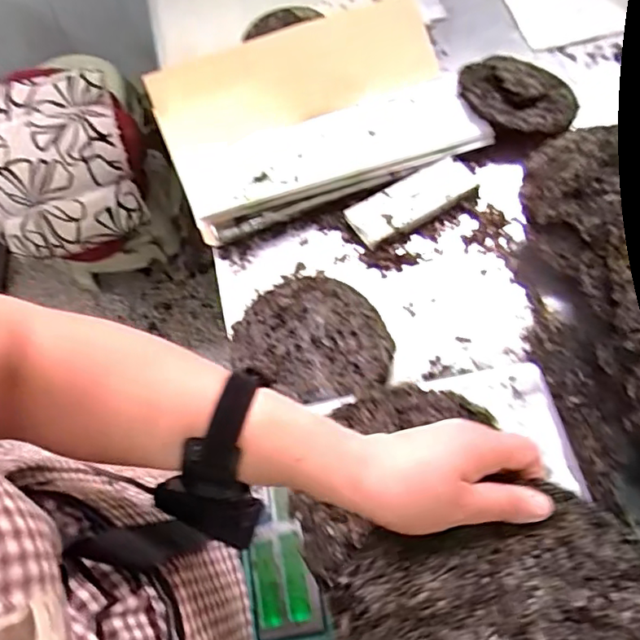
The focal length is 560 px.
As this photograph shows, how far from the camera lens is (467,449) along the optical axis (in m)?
0.349

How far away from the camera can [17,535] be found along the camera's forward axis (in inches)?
8.04

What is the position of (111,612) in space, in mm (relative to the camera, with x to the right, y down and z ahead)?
(-117, 164, 316)

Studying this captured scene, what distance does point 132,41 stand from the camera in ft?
5.208

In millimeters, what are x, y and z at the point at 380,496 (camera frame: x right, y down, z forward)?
(36, 105, 337)

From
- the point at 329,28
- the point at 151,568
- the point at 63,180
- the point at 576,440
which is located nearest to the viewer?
the point at 151,568

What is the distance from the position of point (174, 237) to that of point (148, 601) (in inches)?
48.18

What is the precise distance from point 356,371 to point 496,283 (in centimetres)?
25.2

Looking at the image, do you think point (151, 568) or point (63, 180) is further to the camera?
point (63, 180)

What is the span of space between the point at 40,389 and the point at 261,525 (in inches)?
11.57

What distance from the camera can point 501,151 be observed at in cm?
88.8

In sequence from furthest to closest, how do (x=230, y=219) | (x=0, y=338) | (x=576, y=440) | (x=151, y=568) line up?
(x=230, y=219)
(x=576, y=440)
(x=151, y=568)
(x=0, y=338)

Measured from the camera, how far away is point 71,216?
1.168m

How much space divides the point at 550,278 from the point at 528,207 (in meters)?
0.105

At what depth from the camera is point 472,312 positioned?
78.4cm

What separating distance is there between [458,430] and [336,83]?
781 millimetres

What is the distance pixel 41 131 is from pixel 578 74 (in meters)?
1.012

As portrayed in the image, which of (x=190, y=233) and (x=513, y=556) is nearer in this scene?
(x=513, y=556)

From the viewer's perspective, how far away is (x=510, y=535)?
0.351 meters

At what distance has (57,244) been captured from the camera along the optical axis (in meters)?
1.214

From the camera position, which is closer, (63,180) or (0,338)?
(0,338)

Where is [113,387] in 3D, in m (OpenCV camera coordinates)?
(-0.119, 0.039, 0.325)

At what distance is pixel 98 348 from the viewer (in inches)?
13.04
